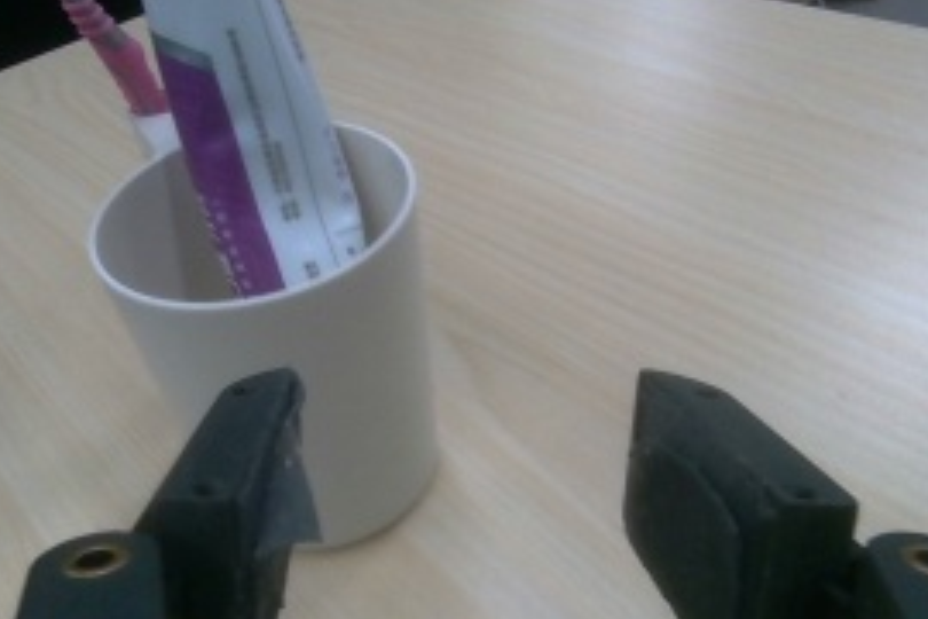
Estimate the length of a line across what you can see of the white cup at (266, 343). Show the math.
True span ≈ 6.6 cm
Edges: (144, 354), (425, 329)
Apparent span = √((425 - 144)² + (354 - 329)²) = 282 px
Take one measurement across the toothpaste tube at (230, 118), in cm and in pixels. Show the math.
True span ≈ 3.5 cm
Edges: (181, 135), (318, 90)
Apparent span = √((318 - 181)² + (135 - 90)²) = 144 px
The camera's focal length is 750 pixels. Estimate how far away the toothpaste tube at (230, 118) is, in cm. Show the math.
Depth = focal length · true span / apparent span = 750 · 3.5 / 144 = 18.2 cm
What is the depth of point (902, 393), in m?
0.233
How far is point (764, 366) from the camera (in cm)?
24.8
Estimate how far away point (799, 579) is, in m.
0.070
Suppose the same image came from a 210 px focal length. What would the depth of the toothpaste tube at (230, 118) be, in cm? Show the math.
Depth = focal length · true span / apparent span = 210 · 3.5 / 144 = 5.1 cm
